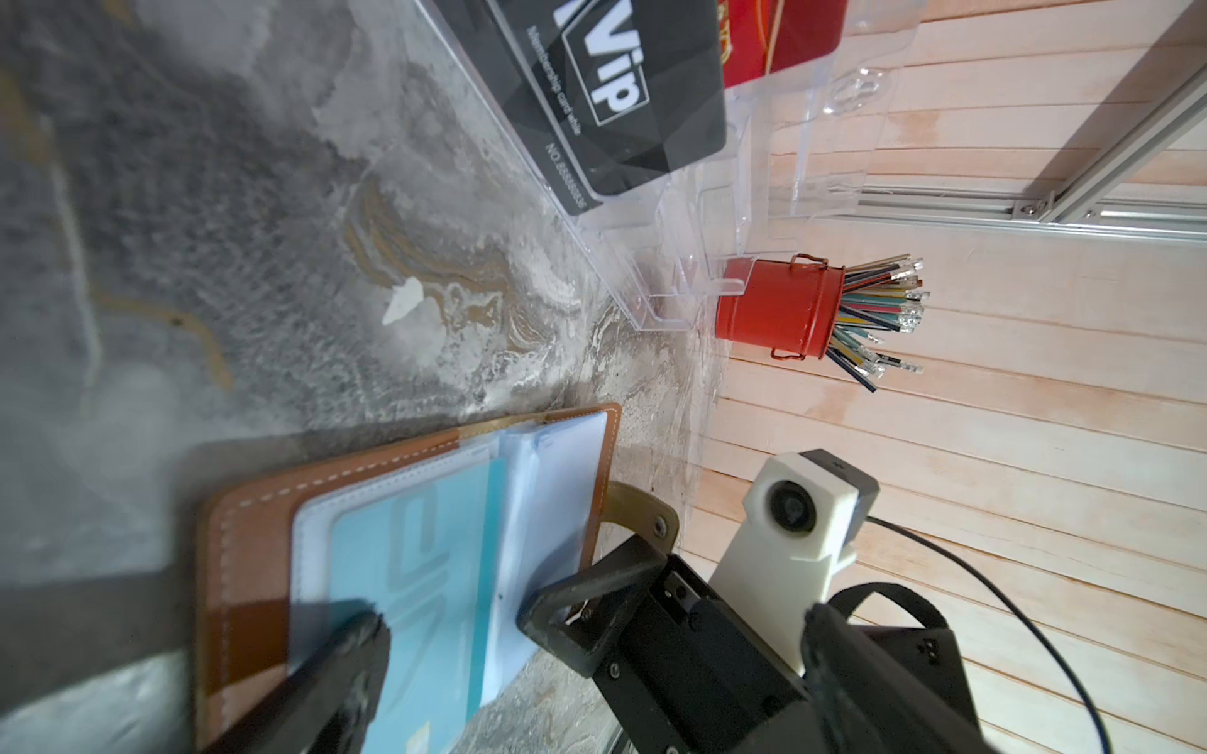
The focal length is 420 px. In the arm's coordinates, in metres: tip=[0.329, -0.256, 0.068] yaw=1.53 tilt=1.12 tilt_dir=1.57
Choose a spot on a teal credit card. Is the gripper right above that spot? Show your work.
Teal credit card: pixel (418, 567)
Where the gripper would land: (431, 562)
Offset right in the image ~ -0.004 m
Offset up in the image ~ 0.002 m
Image right, in the arm's axes = (cos(yaw), sin(yaw)) = (cos(1.53), sin(1.53)) = (0.041, 0.999)
Image up, in the arm's axes = (-sin(yaw), cos(yaw)) = (-0.999, 0.041)
Move = offset right * image right + offset up * image up = -0.004 * (0.041, 0.999) + 0.002 * (-0.999, 0.041) = (-0.002, -0.004) m
Target = tip + move = (0.329, -0.256) + (-0.002, -0.004) = (0.327, -0.260) m
Length of the move = sqrt((-0.002)**2 + (-0.004)**2) = 0.004 m
Lined up (within 0.02 m)? 0.004 < 0.02, so yes
